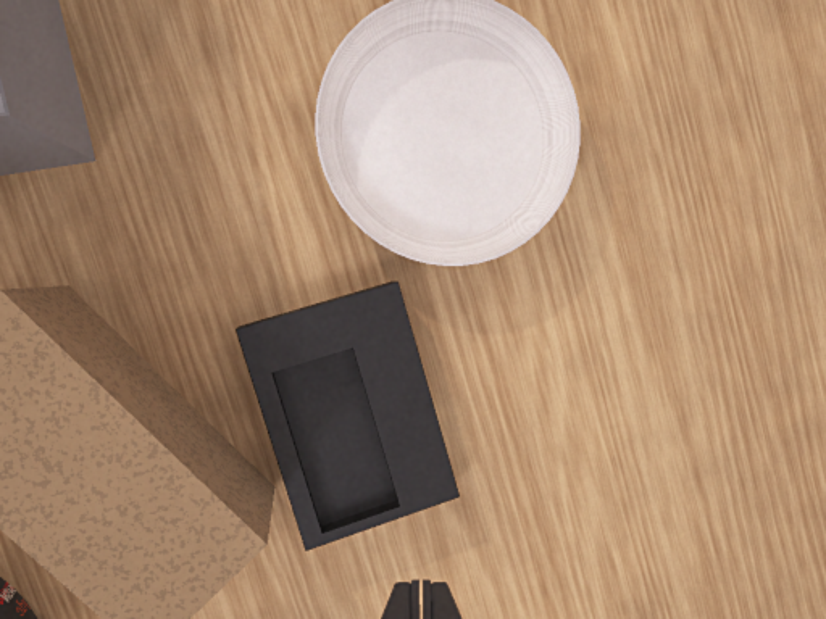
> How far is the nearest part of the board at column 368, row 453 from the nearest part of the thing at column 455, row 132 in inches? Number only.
0.4
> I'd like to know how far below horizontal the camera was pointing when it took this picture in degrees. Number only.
80
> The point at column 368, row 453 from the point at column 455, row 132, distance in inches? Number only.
5.8
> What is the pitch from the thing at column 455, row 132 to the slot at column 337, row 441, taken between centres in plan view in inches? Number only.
5.6
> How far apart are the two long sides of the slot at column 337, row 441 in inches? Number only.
1.4
